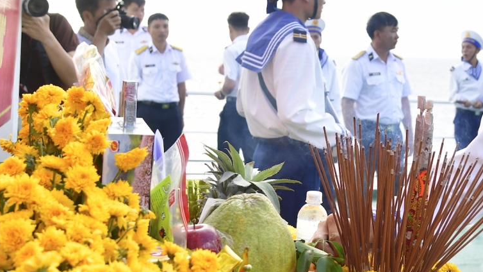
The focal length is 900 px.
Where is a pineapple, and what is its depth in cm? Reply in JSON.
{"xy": [241, 177], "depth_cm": 172.6}
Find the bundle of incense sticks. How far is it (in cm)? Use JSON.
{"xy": [407, 203], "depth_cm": 150.6}
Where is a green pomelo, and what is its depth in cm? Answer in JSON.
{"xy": [257, 235], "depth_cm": 147.6}
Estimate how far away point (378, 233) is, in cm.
149.6
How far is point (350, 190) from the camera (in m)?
1.518
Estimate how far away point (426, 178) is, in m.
1.510
